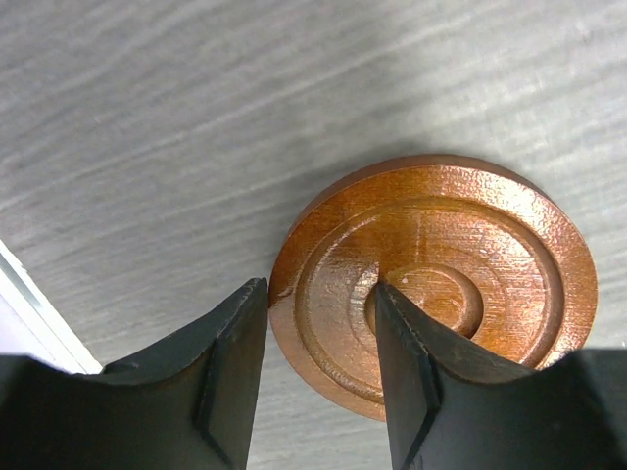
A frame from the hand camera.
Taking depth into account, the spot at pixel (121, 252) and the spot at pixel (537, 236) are 14.6 centimetres apart.
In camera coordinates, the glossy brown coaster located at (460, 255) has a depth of 13.2 centimetres.
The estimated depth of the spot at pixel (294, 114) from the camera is 12.9 centimetres.
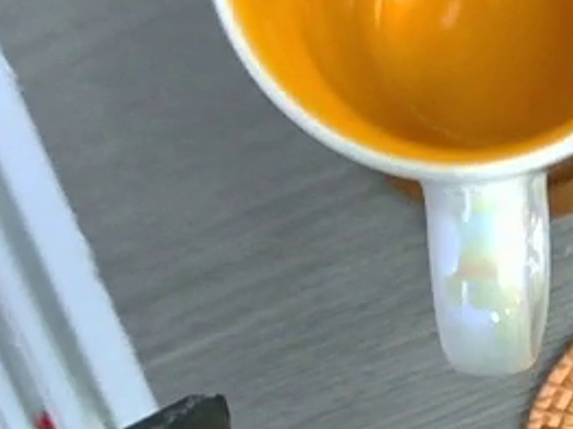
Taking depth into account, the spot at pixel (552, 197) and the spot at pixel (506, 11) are 5.6 centimetres apart.
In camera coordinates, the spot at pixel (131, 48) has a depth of 31.8 centimetres.
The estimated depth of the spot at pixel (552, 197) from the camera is 27.3 centimetres.
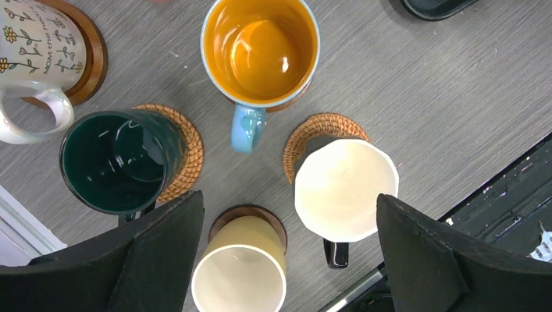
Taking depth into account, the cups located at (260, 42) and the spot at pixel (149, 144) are 16.1 centimetres apart.
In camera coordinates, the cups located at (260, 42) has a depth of 34.2 centimetres.
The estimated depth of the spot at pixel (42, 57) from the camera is 28.3 centimetres.
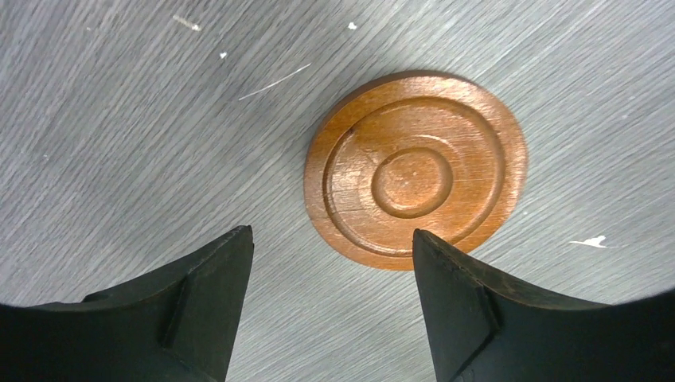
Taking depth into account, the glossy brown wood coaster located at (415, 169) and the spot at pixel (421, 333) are 13.8 centimetres apart.
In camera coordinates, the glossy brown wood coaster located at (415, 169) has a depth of 17.0 centimetres.
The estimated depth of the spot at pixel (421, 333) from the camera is 24.6 centimetres.
